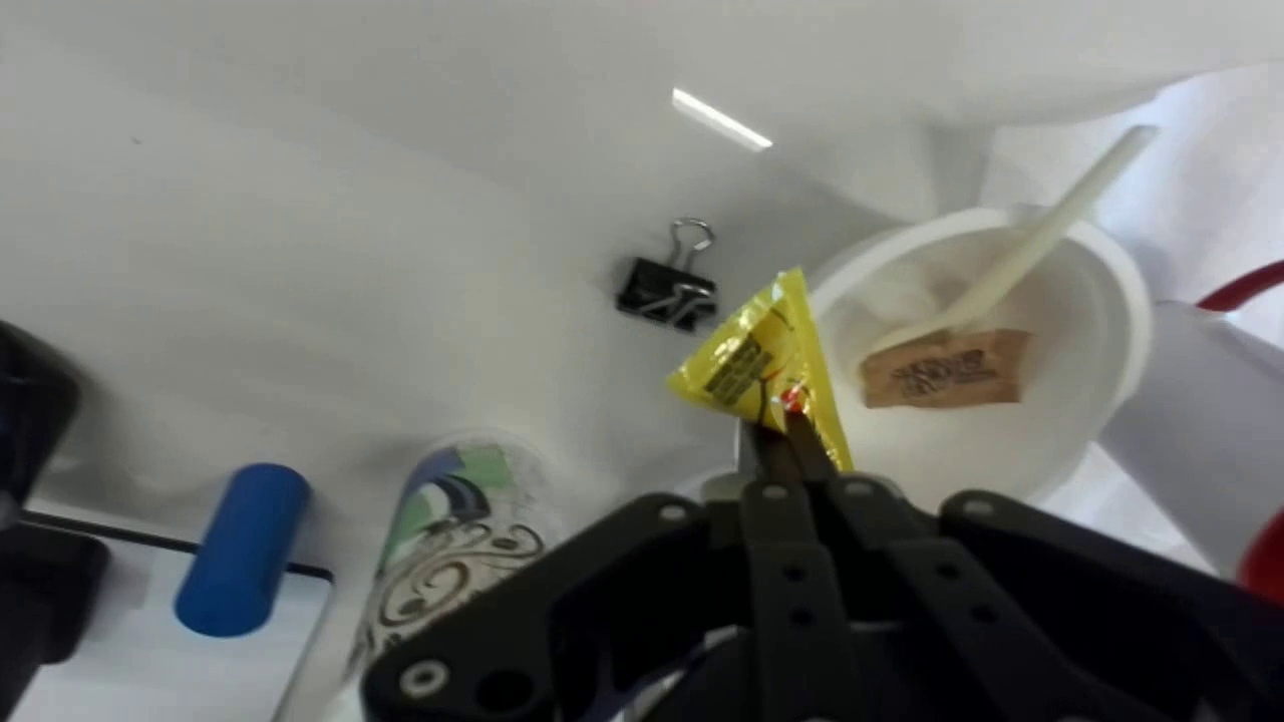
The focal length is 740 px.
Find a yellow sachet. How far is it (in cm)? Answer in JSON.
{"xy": [768, 351], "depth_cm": 15.6}
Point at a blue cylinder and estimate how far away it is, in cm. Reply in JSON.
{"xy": [243, 550], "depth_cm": 25.5}
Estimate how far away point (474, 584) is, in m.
0.218
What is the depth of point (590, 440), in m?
0.310
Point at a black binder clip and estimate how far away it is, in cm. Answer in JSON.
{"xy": [666, 292], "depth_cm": 27.0}
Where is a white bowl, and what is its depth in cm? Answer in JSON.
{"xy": [972, 455], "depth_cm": 32.0}
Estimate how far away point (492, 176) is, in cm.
24.5
